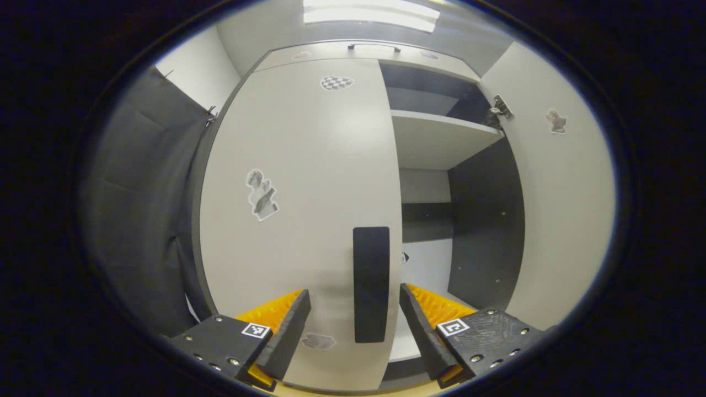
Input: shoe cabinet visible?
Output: yes
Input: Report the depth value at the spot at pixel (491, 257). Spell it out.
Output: twenty-eight centimetres
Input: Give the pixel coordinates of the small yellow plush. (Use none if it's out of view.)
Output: none
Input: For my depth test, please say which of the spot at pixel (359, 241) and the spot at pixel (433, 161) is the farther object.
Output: the spot at pixel (433, 161)
